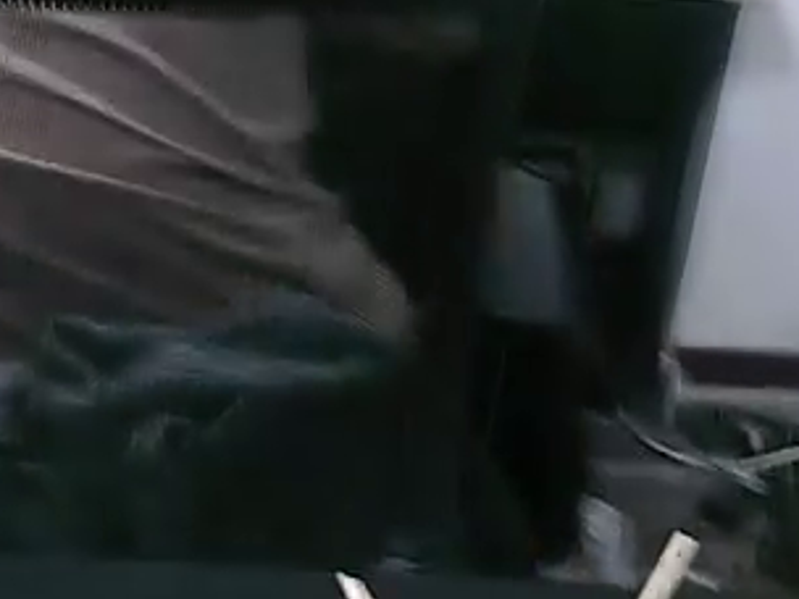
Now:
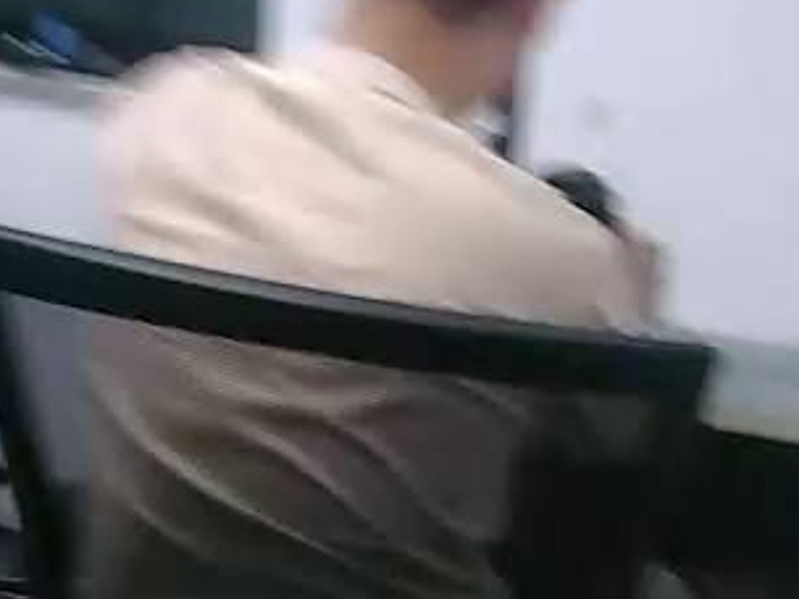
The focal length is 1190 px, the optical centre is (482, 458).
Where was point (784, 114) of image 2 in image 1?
out of view
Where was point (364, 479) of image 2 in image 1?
[154, 138]
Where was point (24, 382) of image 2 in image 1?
out of view
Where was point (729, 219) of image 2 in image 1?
out of view
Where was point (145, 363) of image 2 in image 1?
out of view
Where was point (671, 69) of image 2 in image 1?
out of view
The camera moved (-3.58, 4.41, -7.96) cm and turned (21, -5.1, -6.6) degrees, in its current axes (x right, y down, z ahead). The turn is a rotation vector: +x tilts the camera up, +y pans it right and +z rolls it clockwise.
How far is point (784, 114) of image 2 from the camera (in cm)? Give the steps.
In image 1: out of view, so can't triangulate
Depth by eye ≈ 183.0 cm
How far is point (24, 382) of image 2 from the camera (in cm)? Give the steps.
In image 1: out of view, so can't triangulate
Depth by eye ≈ 75.6 cm
